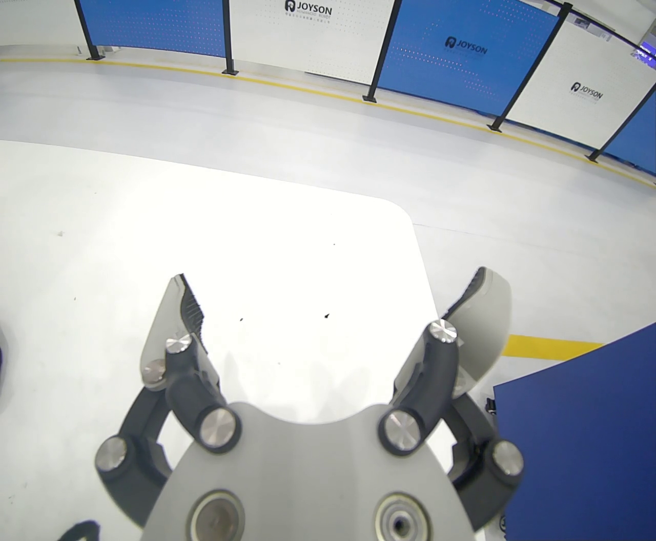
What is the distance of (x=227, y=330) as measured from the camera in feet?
0.822

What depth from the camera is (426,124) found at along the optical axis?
90.38 inches

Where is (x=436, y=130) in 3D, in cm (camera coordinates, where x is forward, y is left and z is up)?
(225.8, -118.2, 128.2)

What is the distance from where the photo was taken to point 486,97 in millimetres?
2350

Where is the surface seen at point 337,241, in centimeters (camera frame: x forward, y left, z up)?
(34.9, -3.4, 3.2)

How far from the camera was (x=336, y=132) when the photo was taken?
192.2 cm

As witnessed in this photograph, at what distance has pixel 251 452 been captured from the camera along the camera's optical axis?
2.18 inches

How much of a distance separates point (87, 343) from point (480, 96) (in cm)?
339.7

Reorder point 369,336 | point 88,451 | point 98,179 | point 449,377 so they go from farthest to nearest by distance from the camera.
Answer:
point 98,179 → point 369,336 → point 88,451 → point 449,377

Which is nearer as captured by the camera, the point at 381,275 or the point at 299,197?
the point at 381,275

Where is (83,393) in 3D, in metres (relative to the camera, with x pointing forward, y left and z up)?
(0.198, 0.192, -0.108)

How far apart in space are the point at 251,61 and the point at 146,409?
3.082 meters

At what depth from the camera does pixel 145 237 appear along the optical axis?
1.004ft

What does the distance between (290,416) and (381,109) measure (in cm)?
278.9

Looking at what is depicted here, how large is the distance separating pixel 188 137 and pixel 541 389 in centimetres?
215.6

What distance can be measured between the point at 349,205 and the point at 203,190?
0.228 metres

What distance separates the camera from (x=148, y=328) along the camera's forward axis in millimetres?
240

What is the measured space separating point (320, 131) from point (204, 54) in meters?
1.575

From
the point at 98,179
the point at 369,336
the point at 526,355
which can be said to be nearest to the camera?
the point at 369,336

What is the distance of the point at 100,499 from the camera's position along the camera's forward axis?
6.26 inches

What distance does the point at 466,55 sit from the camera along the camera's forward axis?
2.101 metres

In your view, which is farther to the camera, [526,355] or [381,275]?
[526,355]

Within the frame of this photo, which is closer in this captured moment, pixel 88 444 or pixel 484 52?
pixel 88 444
